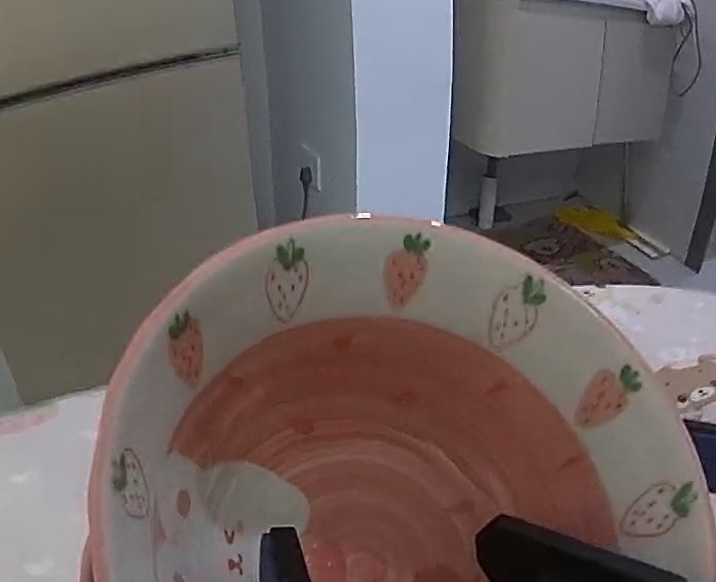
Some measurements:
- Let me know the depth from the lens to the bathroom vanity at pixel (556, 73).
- approx. 141.4 cm
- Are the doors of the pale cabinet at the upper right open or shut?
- The cabinet's doors are shut.
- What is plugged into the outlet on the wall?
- A black plug
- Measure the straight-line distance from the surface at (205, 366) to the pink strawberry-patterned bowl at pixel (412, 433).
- approx. 5.8 cm
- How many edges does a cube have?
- Twelve edges
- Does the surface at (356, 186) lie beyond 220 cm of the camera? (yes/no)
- no
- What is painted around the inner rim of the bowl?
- A ring of strawberries with green leaves is painted there, some filled in pinkish-red and some left pale.
